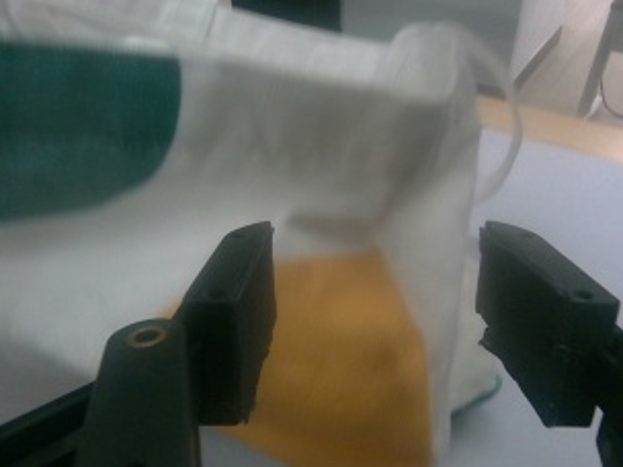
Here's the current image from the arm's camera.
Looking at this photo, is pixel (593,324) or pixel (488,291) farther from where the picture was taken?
pixel (488,291)
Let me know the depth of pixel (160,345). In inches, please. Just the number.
2.6
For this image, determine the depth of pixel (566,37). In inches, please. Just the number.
81.5
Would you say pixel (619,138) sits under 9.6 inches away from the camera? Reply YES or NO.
NO
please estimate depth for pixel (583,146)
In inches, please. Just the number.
16.1
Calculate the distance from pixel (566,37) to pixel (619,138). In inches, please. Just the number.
82.3
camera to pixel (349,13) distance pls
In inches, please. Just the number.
75.7
